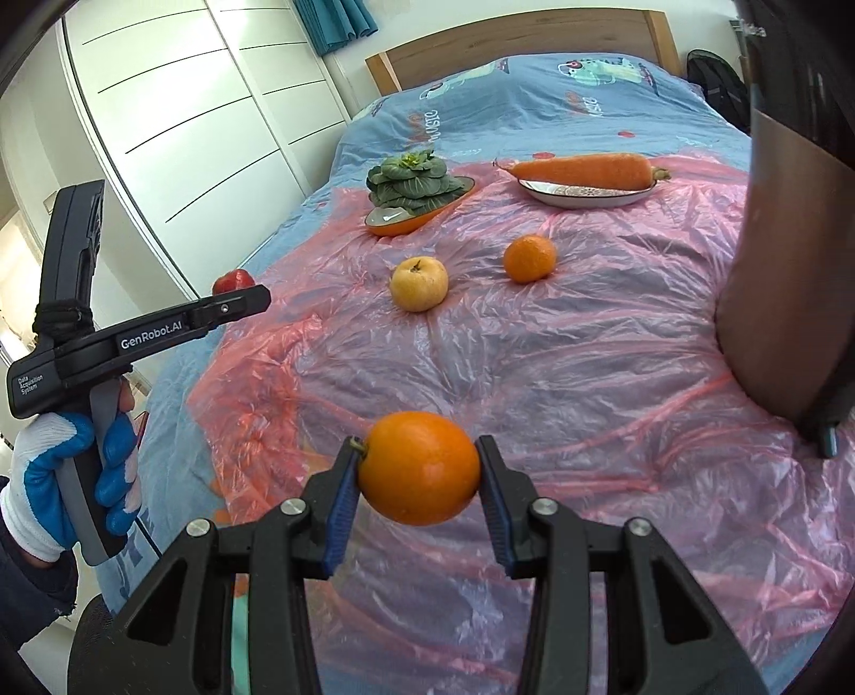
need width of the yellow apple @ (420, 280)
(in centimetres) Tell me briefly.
Width-wise, the yellow apple @ (420, 280) comes in at 5.1 cm.
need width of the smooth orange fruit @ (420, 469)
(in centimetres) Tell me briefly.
Width-wise, the smooth orange fruit @ (420, 469) comes in at 3.6 cm.
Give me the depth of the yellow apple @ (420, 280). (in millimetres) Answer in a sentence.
In camera coordinates, the yellow apple @ (420, 280) has a depth of 275 mm.
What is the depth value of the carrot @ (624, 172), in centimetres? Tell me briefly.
The carrot @ (624, 172) appears at a camera distance of 28.4 cm.
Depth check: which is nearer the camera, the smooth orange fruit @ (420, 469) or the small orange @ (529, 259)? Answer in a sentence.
Of the small orange @ (529, 259) and the smooth orange fruit @ (420, 469), the one nearer the lens is the smooth orange fruit.
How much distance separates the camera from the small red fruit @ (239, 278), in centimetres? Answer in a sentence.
Relative to the camera, the small red fruit @ (239, 278) sits at a depth of 18.9 cm.
